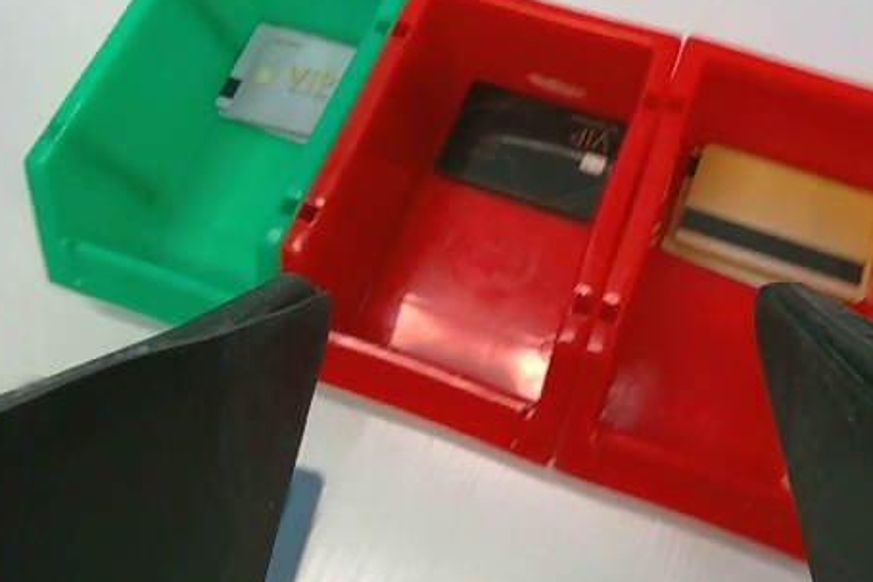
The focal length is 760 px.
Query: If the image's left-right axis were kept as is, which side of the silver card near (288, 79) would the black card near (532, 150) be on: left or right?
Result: right
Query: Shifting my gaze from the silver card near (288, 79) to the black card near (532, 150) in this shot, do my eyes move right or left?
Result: right
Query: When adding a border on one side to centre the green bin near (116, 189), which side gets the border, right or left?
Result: left
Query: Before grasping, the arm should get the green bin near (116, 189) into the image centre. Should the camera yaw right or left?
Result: left
